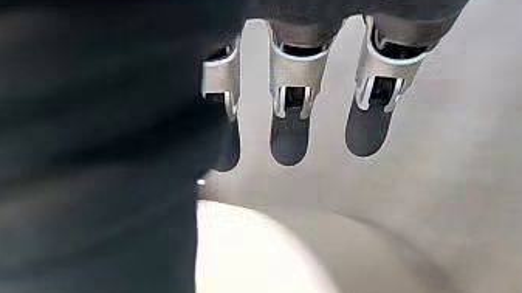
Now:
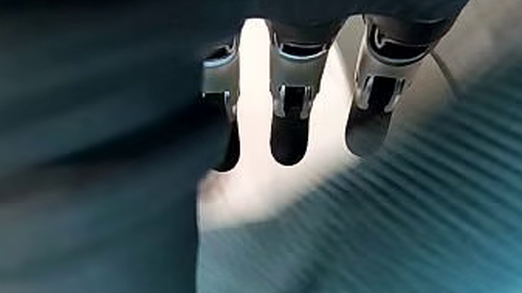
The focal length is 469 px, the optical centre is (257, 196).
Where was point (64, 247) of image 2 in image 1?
on the gripper
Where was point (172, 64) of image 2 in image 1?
on the gripper
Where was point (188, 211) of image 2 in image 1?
on the gripper
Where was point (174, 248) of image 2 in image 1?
on the gripper
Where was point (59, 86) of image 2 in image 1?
on the gripper
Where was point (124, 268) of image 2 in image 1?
on the gripper
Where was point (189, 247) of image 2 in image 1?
on the gripper
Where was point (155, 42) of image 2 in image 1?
on the gripper
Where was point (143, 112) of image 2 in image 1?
on the gripper
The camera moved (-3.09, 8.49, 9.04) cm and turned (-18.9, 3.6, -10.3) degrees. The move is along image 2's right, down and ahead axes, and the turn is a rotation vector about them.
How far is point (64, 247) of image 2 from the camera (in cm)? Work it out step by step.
Match in image 1: it moves with the camera, so can't triangulate
Estimated depth ≈ 6.0 cm
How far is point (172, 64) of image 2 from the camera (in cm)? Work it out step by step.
Match in image 1: it moves with the camera, so can't triangulate
Estimated depth ≈ 6.1 cm
